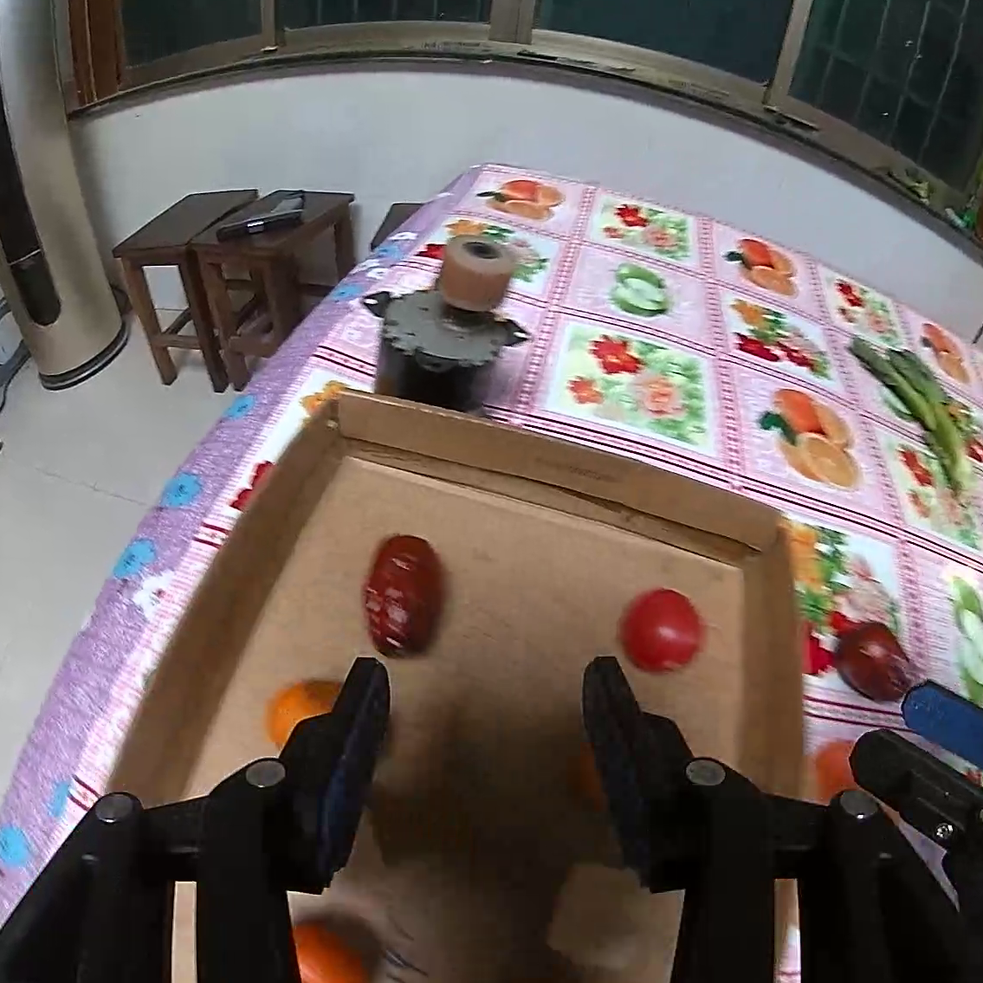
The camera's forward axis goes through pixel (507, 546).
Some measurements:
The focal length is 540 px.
Input: With axes x forward, y left, z up, give the vector in inches that goes from the camera to the wrinkled dark red date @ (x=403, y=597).
Output: (7.0, 1.1, -0.8)
